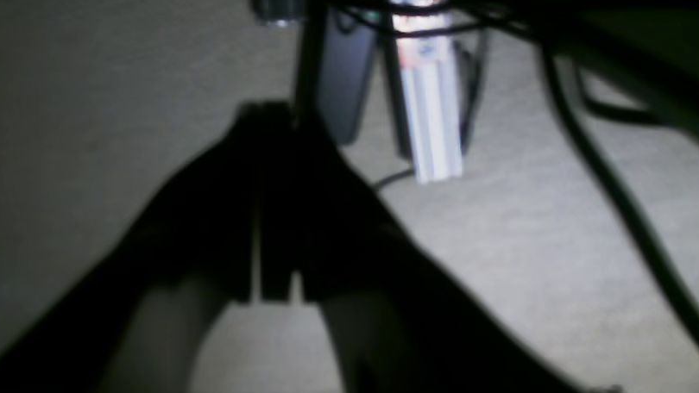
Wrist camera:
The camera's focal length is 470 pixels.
**Question:** Tell me if the point at <684, 342> is farther away than the point at <327, 28>. Write 1 for yes and 0 for no.
**Answer:** 1

**Question:** Let me know the depth of the point at <551, 314>. Answer in a sentence.
**Answer:** Seen from the camera, the point at <551, 314> lies at a depth of 105.6 cm.

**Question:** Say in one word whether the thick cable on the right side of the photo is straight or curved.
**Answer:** Curved

**Question:** how much further is the point at <63, 230> than the spot at <428, 93> from the cam
Answer in a sentence.
**Answer:** How much farther the point at <63, 230> is than the spot at <428, 93> from the camera: 13.1 cm.

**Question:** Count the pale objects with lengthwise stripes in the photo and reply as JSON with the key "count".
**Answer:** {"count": 1}

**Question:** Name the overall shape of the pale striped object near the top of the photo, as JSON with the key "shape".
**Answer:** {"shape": "long, narrow strip"}

**Question:** Is the gap between the camera and the point at <53, 206> smaller than 37 cm? Write 1 for yes and 0 for no.
**Answer:** 0

